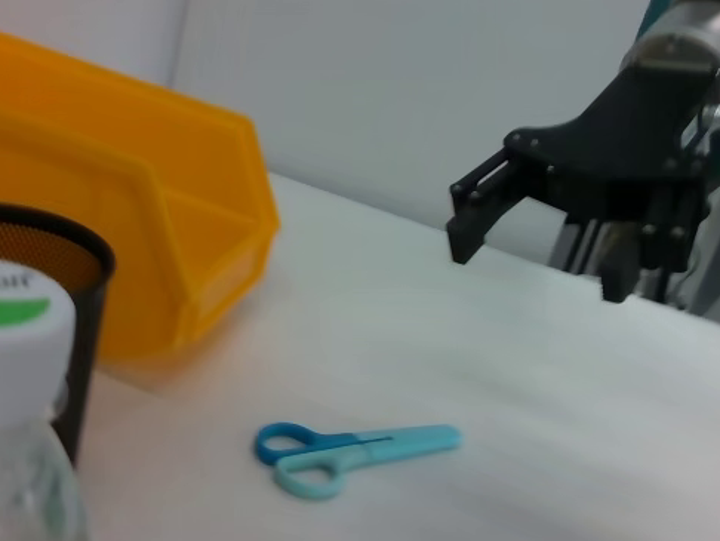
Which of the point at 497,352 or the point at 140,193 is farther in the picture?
the point at 497,352

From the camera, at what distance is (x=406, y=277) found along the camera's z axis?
714 mm

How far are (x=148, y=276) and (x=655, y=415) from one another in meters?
0.352

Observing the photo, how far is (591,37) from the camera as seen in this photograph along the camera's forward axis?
2.594ft

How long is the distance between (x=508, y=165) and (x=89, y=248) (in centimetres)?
18.1

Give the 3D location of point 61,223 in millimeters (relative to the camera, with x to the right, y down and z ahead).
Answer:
(-125, -20, 377)

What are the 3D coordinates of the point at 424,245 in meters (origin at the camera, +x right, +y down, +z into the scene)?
(0.057, -0.022, 0.797)

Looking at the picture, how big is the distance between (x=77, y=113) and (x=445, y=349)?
0.932 feet

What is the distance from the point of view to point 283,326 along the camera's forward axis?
579mm

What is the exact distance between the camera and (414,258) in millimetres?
757

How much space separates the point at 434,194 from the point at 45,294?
716mm

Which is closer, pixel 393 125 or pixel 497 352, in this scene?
pixel 497 352

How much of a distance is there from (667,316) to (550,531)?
0.398 meters

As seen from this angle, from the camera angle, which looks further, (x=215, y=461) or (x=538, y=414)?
(x=538, y=414)

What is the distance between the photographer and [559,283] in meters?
0.798

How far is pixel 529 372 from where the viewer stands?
0.614m

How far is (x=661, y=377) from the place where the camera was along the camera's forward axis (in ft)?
2.194

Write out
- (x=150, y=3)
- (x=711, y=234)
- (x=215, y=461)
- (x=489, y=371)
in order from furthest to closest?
(x=711, y=234) → (x=150, y=3) → (x=489, y=371) → (x=215, y=461)

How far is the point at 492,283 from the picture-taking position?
2.468 ft

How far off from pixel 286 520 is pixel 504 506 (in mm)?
120

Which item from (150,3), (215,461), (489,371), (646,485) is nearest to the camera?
(215,461)

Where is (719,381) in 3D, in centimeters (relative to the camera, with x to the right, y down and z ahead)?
(27.0, 8.3, 69.2)

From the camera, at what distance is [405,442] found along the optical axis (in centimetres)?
48.1
